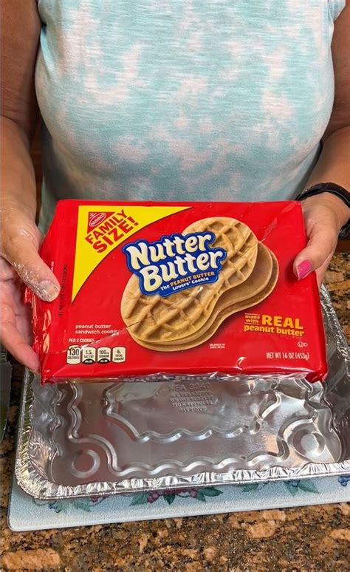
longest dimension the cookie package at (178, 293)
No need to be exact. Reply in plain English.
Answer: I'd put the cookie package at (178, 293) at 25 centimeters.
